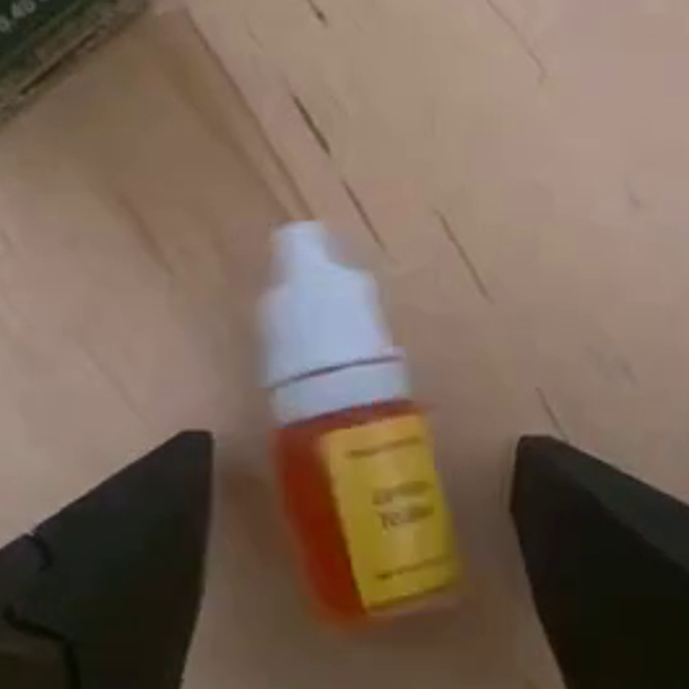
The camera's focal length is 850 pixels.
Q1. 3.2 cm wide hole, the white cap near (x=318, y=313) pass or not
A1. Yes

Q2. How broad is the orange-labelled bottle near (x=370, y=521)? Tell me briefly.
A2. 1.6 cm

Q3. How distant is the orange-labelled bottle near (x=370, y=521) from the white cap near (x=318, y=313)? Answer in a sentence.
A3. The distance is about 2.5 cm.

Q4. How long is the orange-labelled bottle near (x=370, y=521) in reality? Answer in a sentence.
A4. I'd say 5.0 cm.

